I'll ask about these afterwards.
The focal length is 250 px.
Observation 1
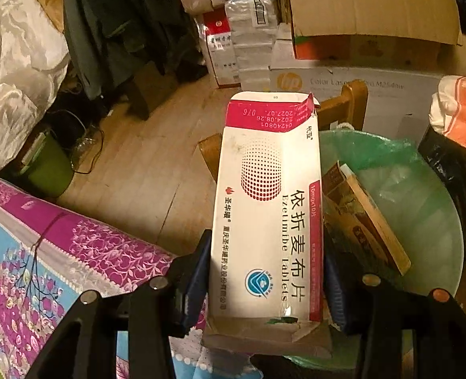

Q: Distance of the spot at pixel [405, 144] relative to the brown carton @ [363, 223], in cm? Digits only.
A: 10.8
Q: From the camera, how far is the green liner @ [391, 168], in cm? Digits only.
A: 25.2
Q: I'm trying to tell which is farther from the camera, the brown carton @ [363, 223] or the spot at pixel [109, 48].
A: spot at pixel [109, 48]
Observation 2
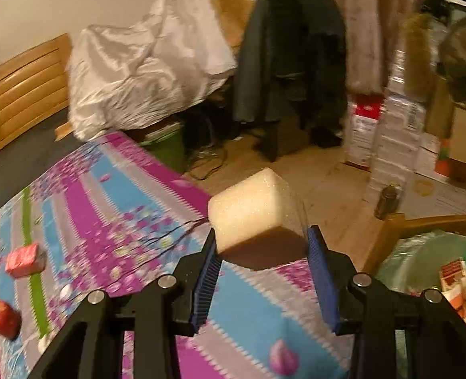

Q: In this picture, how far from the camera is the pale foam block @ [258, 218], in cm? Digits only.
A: 10.3
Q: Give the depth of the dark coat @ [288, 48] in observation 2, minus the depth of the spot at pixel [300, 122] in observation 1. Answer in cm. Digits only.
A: 80.9
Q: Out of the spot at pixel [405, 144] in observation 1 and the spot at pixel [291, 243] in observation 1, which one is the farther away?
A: spot at pixel [405, 144] in observation 1
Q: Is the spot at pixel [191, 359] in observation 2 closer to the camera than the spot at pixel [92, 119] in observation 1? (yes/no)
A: Yes.
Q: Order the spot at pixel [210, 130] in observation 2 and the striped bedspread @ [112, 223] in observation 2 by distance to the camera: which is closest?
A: striped bedspread @ [112, 223] in observation 2
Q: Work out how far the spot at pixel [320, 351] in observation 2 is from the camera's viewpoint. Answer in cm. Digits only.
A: 24.2
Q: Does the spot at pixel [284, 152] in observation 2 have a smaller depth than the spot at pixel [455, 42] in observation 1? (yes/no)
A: No.
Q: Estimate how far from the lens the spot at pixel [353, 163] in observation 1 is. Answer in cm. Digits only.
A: 28.4
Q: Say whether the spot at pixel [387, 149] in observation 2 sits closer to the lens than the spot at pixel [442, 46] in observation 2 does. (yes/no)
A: No.
